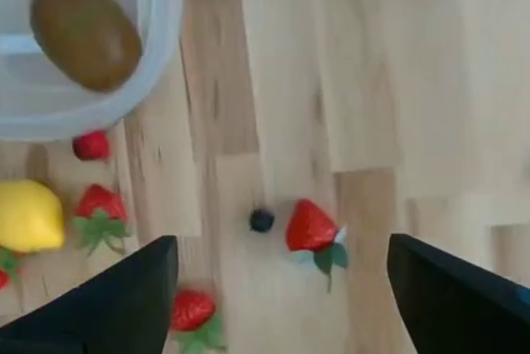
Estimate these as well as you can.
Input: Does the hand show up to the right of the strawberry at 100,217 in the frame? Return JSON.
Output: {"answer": true}
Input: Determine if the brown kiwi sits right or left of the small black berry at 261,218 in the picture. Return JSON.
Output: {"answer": "left"}
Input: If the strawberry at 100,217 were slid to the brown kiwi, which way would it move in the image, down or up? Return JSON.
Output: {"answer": "up"}
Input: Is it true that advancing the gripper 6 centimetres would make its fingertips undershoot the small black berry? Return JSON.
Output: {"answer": true}
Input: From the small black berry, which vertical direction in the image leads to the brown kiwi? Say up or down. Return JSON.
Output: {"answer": "up"}
